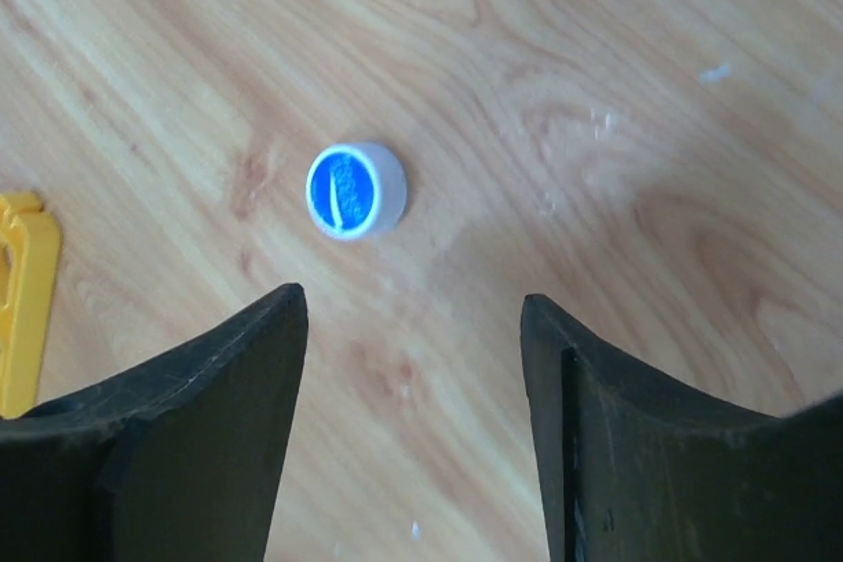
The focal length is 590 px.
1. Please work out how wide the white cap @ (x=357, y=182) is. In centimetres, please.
Close to 3.3cm.
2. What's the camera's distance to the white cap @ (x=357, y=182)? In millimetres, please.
It's 182mm away.
